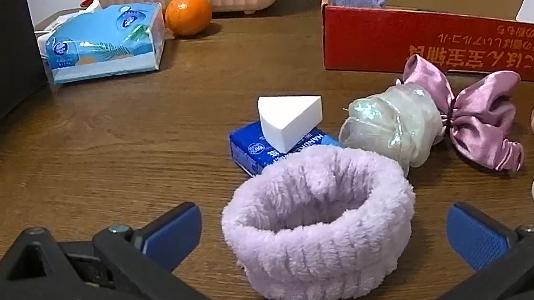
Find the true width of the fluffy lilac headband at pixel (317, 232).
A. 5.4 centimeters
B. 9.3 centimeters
B
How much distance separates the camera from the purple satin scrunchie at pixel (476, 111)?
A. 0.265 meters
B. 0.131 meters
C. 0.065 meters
A
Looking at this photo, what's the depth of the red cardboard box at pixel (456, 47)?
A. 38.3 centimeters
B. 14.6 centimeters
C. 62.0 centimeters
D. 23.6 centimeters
A
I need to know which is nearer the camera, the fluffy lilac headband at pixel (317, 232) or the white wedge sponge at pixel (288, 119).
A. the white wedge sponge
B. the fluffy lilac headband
B
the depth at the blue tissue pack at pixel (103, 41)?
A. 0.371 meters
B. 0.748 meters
A
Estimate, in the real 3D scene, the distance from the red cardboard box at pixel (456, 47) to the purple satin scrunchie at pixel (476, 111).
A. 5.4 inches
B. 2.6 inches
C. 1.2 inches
A
